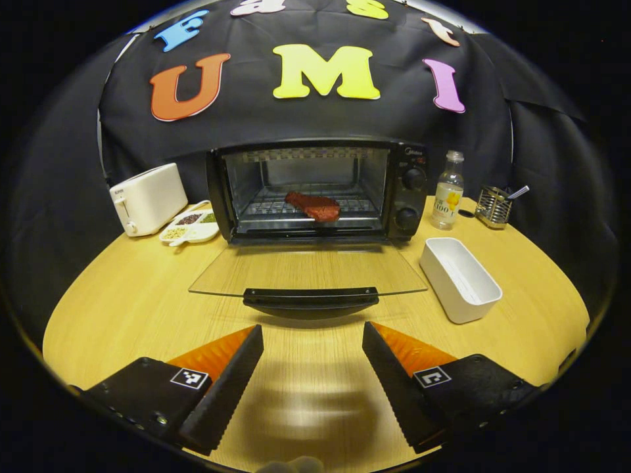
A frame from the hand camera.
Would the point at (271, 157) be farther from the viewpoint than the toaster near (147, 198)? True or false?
false
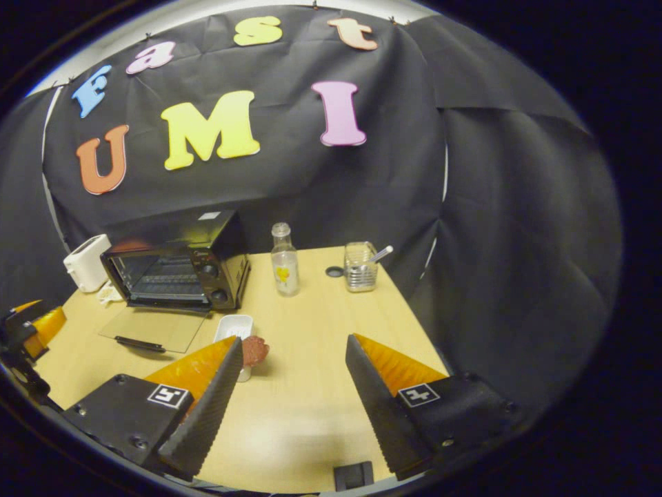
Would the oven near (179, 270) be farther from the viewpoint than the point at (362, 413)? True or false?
true
